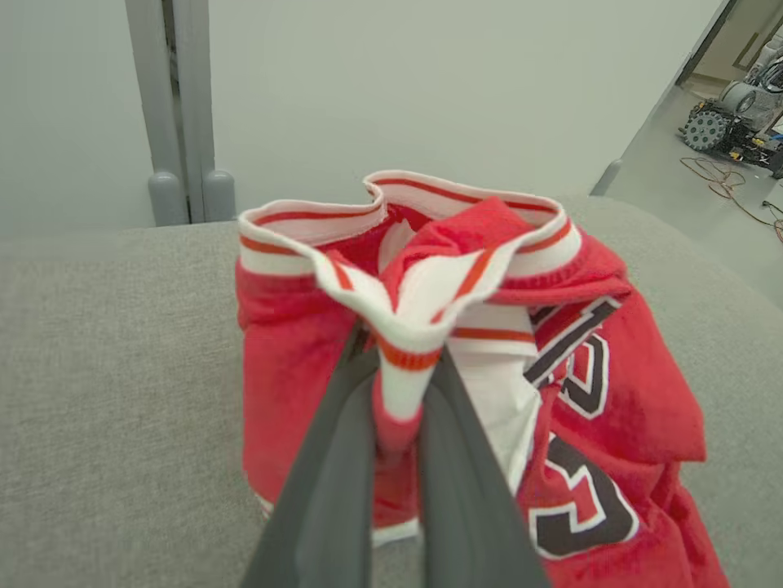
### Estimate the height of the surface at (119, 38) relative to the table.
About 1.5 inches.

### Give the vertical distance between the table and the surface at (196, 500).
About 0.0 inches.

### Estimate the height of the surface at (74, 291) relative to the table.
About 0.0 inches.

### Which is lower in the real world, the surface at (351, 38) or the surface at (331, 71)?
The surface at (331, 71).

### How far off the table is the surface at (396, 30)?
About 3.4 inches.

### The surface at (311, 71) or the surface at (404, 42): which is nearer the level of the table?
The surface at (311, 71).

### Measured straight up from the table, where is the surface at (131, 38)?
About 1.5 inches.

